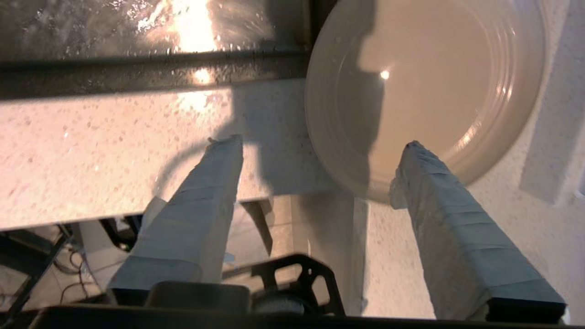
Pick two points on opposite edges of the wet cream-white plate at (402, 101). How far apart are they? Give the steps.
Real size ≈ 18.5 cm
Endpoints: (305, 101), (534, 101)
Size in the image = 534 − 305 = 229 px
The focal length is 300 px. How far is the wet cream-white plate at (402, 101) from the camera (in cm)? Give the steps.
Depth = focal length × real size / size in the image = 300 × 18.5 / 229 = 24.2 cm
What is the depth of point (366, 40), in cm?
22.6
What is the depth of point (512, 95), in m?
0.24
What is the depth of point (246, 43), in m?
0.41
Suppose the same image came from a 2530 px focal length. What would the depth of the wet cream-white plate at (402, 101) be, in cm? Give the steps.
Depth = focal length × real size / size in the image = 2530 × 18.5 / 229 = 204.4 cm
